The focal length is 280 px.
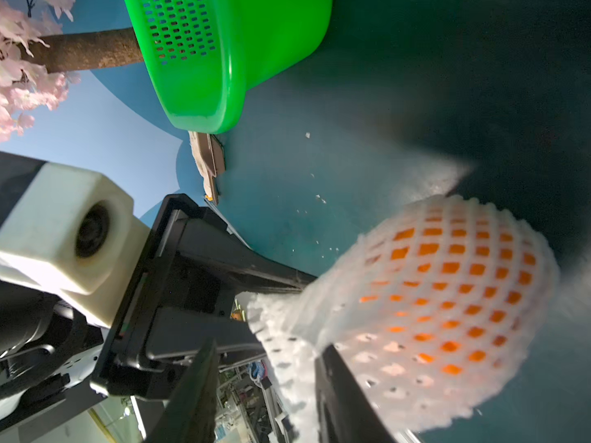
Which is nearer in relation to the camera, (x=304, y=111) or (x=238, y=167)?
(x=304, y=111)

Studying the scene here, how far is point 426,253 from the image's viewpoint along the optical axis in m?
0.115

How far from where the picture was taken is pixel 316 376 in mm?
96

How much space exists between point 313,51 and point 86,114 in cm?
62.2

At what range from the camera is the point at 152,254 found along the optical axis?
14.7cm

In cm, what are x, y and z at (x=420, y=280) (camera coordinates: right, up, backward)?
(4.5, -2.0, -11.0)

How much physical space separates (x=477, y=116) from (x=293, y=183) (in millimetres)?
191

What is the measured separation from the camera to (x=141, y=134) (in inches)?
25.32

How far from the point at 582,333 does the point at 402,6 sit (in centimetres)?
17.2

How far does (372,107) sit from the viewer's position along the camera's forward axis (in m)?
0.191

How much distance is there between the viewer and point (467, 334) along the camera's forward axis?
0.350 ft

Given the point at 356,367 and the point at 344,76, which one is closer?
the point at 356,367

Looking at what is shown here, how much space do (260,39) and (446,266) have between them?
148 millimetres

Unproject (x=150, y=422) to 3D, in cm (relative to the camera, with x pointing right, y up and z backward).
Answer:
(-50.3, -64.1, -93.6)

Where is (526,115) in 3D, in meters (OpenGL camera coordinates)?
(0.098, 0.043, -0.130)

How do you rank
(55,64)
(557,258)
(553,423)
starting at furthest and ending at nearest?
(55,64) > (553,423) > (557,258)

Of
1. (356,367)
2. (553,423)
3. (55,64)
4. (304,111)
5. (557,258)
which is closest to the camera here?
(356,367)

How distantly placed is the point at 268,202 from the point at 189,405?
0.333 meters

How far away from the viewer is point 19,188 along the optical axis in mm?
72

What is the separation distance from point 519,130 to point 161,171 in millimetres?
751

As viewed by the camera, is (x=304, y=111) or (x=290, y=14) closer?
(x=290, y=14)

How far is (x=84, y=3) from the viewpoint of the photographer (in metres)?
0.471

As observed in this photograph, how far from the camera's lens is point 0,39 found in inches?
11.19
